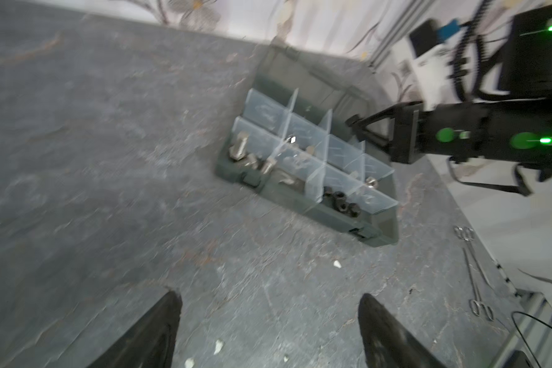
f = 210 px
### Tell me whether the jaws would still fall short of the silver screw at (239,149) once pushed 0.38 m along their axis.
no

### To grab the silver screw at (239,149), do I steer left or right?
Going by the photo, left.

